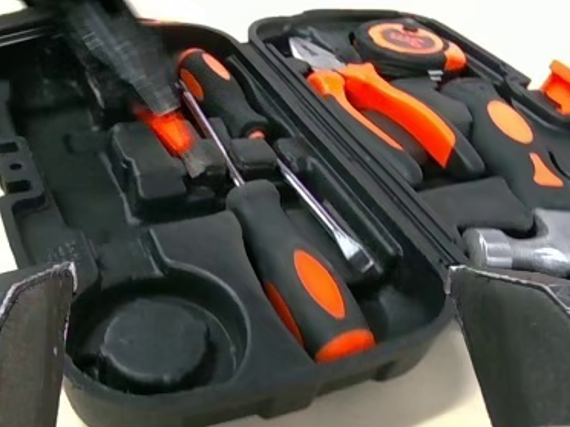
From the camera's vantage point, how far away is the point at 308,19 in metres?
0.393

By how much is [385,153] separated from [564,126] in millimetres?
116

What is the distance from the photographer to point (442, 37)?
0.400 m

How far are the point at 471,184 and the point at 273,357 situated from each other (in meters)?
0.141

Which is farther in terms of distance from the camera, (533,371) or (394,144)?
(394,144)

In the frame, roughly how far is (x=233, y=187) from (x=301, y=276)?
67 mm

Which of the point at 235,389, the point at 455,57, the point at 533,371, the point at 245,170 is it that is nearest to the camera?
the point at 533,371

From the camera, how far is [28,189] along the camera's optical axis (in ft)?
0.737

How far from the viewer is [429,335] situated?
19.8cm

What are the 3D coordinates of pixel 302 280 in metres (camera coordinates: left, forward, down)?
(-0.006, 0.213, 0.024)

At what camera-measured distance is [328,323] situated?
20.0 centimetres

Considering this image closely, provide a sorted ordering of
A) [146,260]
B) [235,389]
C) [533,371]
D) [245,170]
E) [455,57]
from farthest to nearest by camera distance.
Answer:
[455,57] > [245,170] > [146,260] > [235,389] > [533,371]

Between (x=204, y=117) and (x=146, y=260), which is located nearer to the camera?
(x=146, y=260)

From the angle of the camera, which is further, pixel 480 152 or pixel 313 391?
pixel 480 152

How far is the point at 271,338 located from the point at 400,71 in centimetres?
22.1

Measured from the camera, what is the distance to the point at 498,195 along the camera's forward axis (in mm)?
279

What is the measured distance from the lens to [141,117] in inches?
11.39

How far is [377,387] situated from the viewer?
0.701 ft

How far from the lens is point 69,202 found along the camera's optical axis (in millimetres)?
249

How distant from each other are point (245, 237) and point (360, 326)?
57mm

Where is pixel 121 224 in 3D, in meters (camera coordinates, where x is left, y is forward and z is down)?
(0.067, 0.245, 0.004)

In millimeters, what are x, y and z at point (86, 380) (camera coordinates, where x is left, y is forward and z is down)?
(54, 159, 46)

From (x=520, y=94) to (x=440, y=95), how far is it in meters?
0.047
